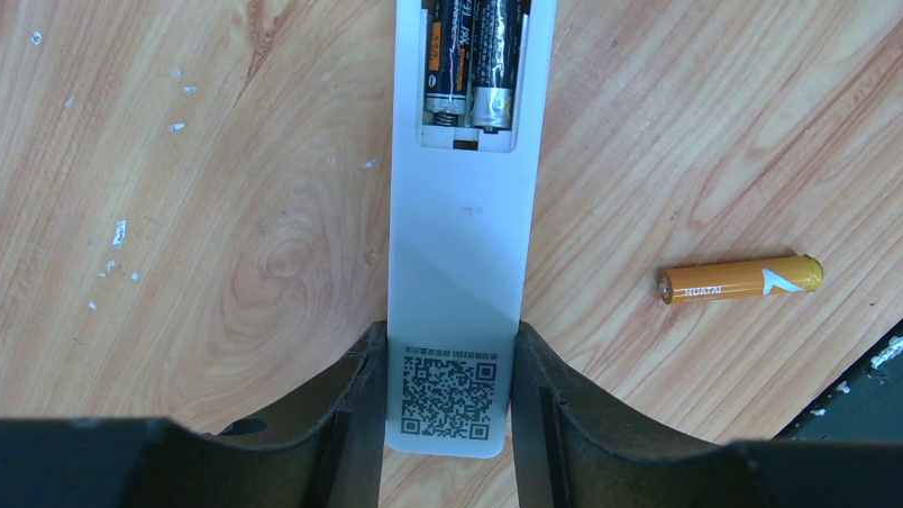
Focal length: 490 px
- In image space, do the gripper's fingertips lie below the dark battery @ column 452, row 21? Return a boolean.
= true
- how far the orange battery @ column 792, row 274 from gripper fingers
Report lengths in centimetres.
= 9.9
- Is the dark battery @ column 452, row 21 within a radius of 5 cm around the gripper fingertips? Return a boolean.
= false
